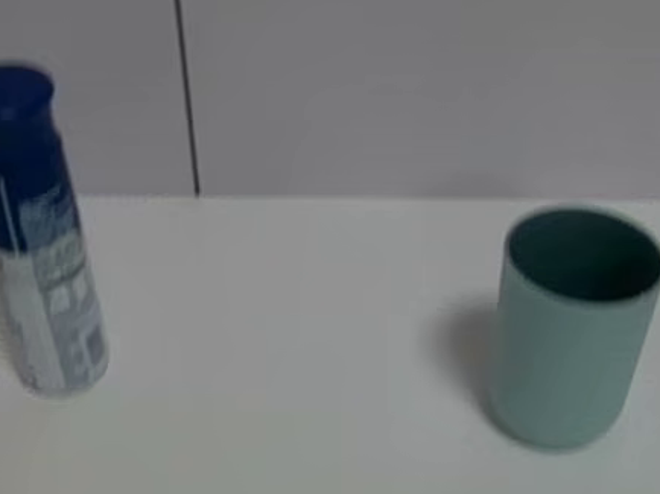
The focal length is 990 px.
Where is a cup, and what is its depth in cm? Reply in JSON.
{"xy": [571, 326], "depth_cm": 42.2}
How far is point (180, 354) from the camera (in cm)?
54.8
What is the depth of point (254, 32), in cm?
57.2
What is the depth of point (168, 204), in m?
0.650
